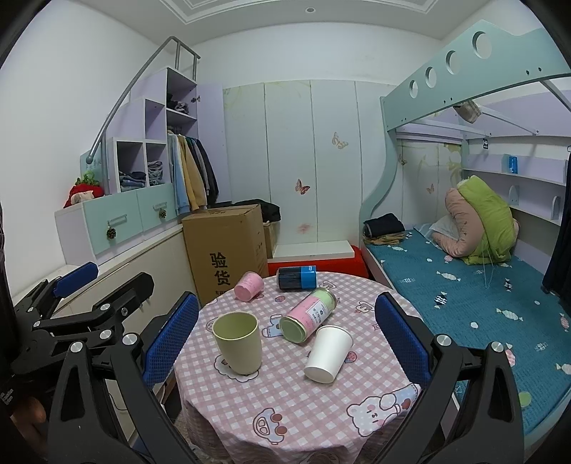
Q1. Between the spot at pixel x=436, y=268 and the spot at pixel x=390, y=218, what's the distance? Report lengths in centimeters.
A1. 61.9 cm

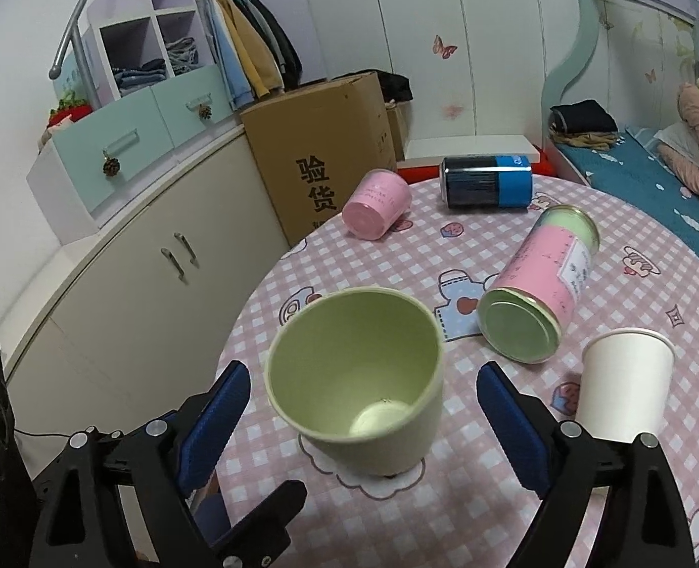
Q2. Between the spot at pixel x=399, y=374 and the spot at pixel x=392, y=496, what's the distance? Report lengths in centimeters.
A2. 8.1 cm

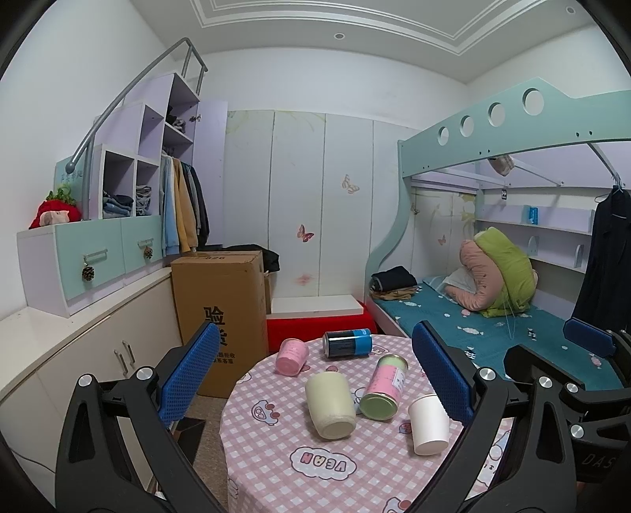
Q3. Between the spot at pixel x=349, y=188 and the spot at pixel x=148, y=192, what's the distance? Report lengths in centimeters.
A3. 139.5 cm

